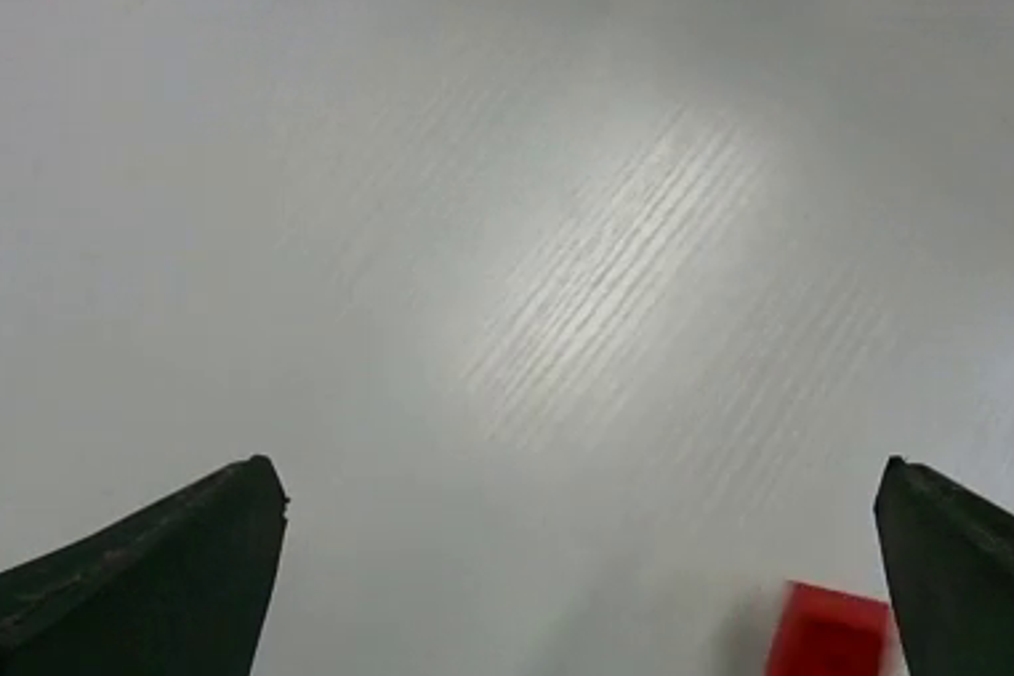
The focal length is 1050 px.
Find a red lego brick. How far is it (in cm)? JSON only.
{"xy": [829, 656], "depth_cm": 30.0}
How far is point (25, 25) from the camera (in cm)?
32.3
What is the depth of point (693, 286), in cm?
34.6
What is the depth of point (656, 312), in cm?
34.3
